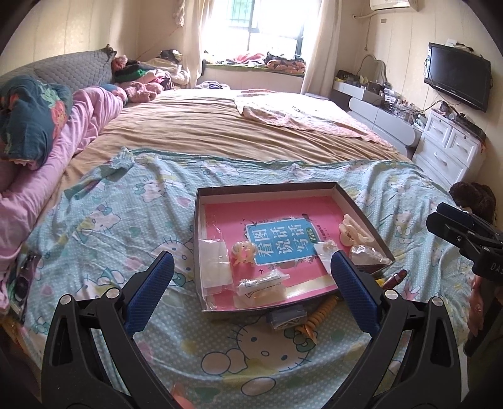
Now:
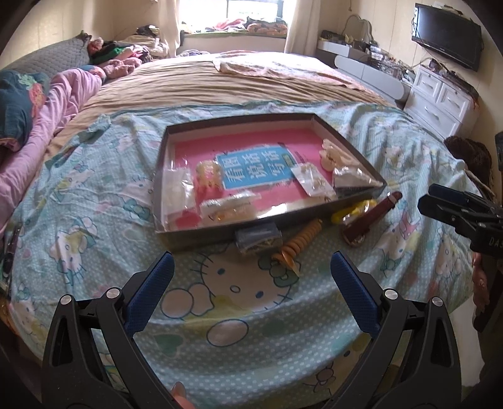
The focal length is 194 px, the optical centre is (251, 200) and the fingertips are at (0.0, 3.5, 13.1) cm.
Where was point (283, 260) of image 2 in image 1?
[305, 332]
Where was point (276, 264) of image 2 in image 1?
[298, 333]
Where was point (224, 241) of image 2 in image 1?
[257, 315]
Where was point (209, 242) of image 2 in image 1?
[244, 315]
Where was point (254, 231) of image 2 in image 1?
[284, 311]
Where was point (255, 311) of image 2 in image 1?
[281, 371]
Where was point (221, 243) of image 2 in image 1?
[254, 316]
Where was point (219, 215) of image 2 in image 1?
[255, 294]
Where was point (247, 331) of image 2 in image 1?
[274, 385]
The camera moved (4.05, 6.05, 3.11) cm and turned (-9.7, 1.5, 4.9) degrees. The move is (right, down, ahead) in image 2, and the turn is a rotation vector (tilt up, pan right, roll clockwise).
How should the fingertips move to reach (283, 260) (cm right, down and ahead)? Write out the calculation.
In image 1: (305, 332)
Lens distortion: too large to triangulate
Estimated depth ≈ 18.1 cm
Right of the camera ≈ 3.2 cm
Down from the camera ≈ 5.8 cm
Offset = (right, down, depth) - fingertips = (3.2, 5.8, 18.1) - (0.0, 3.5, 13.1) = (3.2, 2.3, 5.0) cm
Would closing now pinch that exact spot? no
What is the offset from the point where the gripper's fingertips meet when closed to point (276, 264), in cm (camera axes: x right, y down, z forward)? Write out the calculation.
In image 1: (298, 333)
Lens distortion: too large to triangulate
Estimated depth ≈ 19.0 cm
Right of the camera ≈ 2.6 cm
Down from the camera ≈ 6.5 cm
Offset = (right, down, depth) - fingertips = (2.6, 6.5, 19.0) - (0.0, 3.5, 13.1) = (2.6, 3.0, 5.9) cm
Would closing now pinch that exact spot? no
